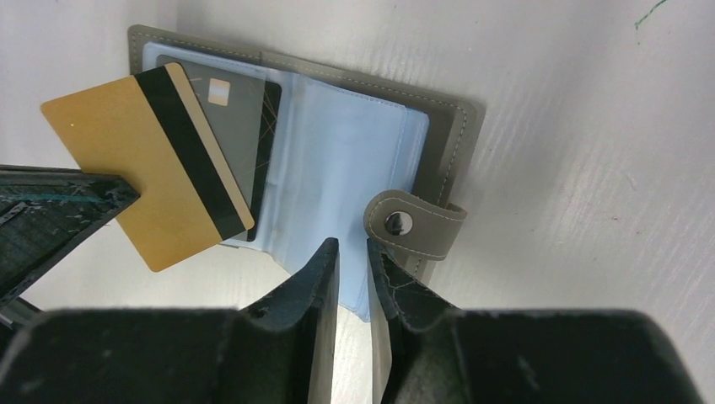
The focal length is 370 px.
The point at 221,198 or the point at 402,257: which one is nearer the camera?
A. the point at 221,198
B. the point at 402,257
=> B.
State how much farther from the camera the point at 92,258 is than the point at 683,319.
A. 14.3 cm
B. 3.1 cm
C. 6.6 cm
D. 1.4 cm
=> A.
How far away from the viewer does the point at 112,158 sit?
A. 30.8 cm
B. 7.6 cm
C. 3.7 cm
D. 15.3 cm
=> D.
